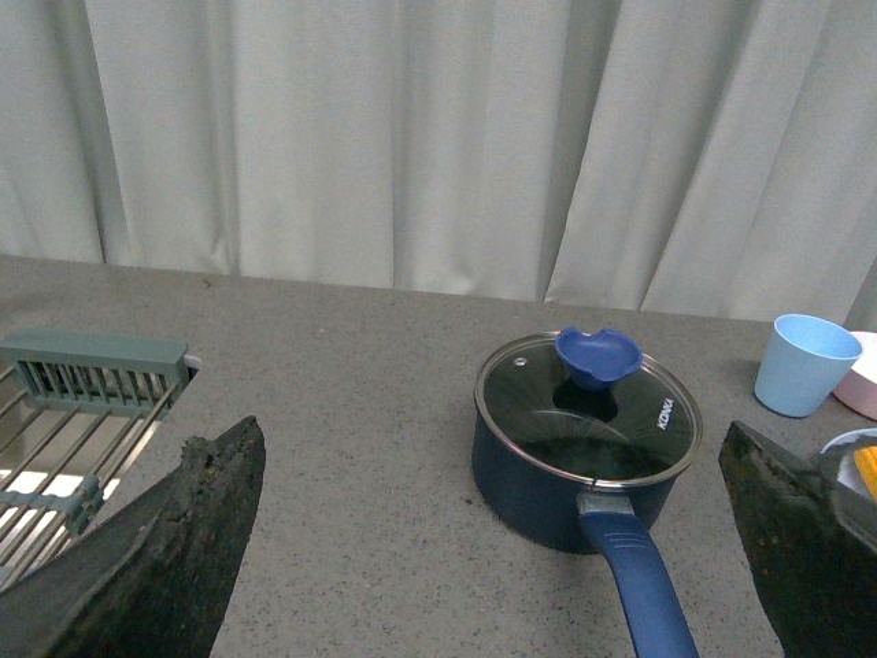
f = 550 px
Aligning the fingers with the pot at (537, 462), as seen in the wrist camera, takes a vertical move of 18.8 centimeters down.
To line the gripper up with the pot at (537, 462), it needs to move 5.7 centimeters right.
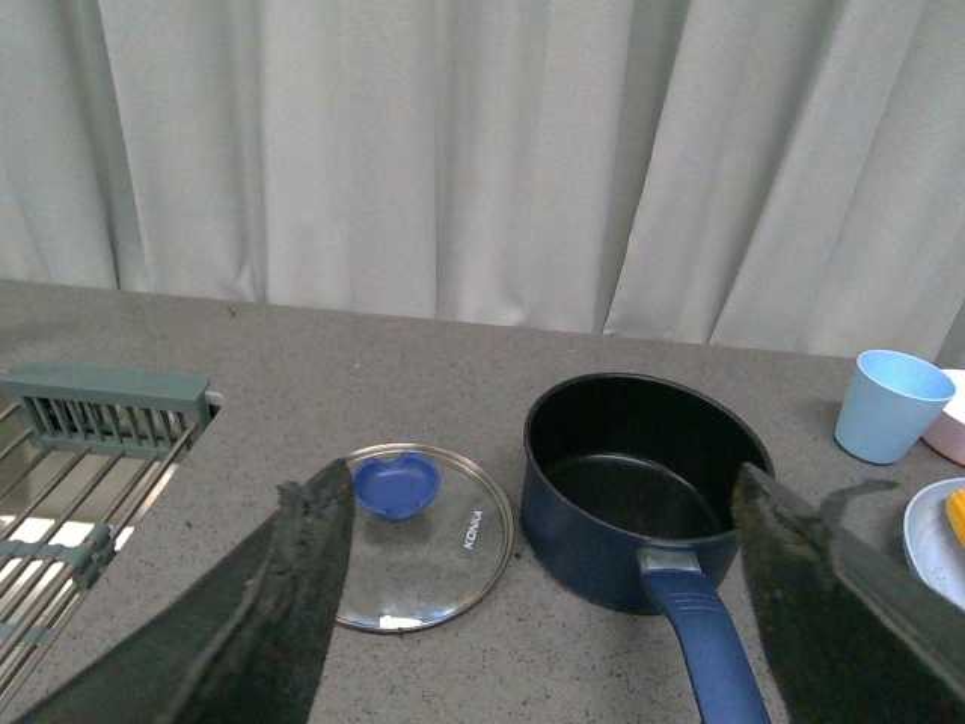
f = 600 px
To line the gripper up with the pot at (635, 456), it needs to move 12.4 centimeters right.
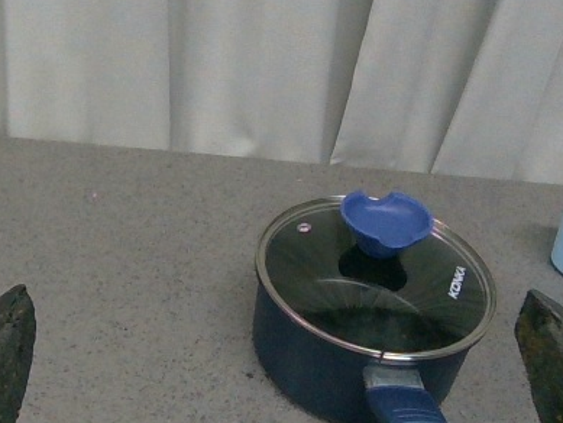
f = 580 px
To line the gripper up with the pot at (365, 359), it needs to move 8.1 centimeters right.
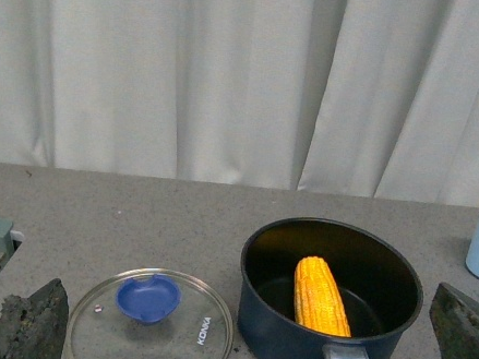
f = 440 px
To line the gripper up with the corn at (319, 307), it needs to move 9.7 centimeters right.
